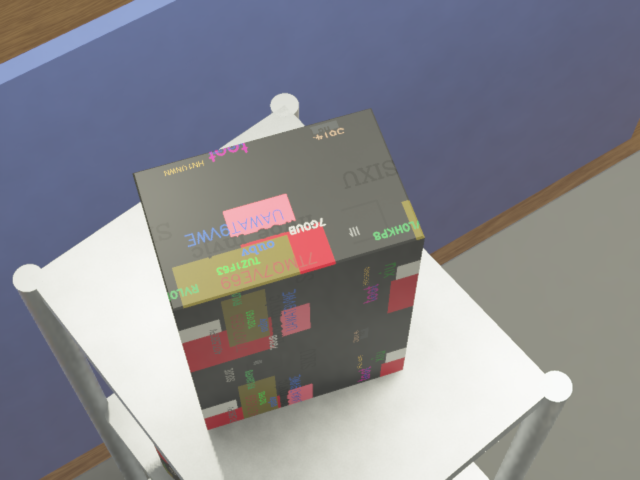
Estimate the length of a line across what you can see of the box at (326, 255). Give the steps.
Actual size ~ 10.4 cm
Opposite edges: (169, 301), (420, 229)
Size in the image = sqrt((420 - 169)**2 + (301 - 229)**2) = 261 px
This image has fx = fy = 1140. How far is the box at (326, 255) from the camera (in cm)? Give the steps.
Depth = focal length * actual size / size in the image = 1140 * 10.4 / 261 = 45.4 cm
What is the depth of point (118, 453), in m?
0.876
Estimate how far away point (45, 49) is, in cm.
102.5
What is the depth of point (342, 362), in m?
0.554
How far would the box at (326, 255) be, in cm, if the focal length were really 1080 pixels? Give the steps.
Depth = focal length * actual size / size in the image = 1080 * 10.4 / 261 = 43.0 cm
